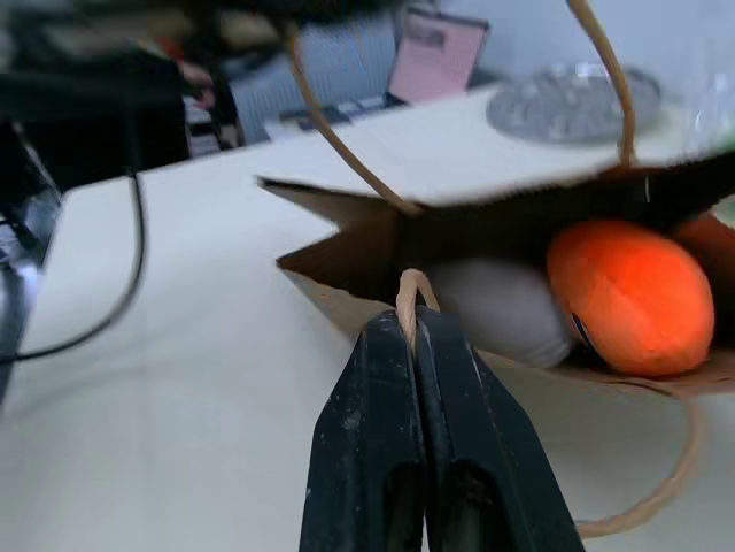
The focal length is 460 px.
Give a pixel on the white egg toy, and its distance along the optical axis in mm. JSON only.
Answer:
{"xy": [507, 308], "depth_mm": 235}

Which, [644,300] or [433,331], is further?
[644,300]

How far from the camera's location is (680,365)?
170mm

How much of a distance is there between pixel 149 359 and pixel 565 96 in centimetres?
63.2

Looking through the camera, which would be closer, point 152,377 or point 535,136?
point 152,377

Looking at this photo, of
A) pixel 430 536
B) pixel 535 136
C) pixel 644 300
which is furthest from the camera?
pixel 535 136

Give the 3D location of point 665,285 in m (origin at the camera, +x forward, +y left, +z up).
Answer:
(0.175, -0.118, -0.003)

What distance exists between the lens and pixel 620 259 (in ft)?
0.62

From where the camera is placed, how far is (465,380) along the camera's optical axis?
69 mm

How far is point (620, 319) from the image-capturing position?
0.18 meters

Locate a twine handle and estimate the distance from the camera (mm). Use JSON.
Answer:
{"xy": [409, 291], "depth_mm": 95}

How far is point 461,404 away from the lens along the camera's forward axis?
6.4cm

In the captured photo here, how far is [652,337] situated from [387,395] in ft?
0.49

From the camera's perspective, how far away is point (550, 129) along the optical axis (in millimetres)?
587

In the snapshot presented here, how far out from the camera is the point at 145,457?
265 mm

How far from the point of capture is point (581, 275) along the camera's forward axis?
20.0 cm

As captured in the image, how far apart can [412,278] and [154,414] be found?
0.828 feet

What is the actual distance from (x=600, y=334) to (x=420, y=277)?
0.12 meters

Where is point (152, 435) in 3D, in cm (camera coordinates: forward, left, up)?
(27.7, 13.1, -9.8)
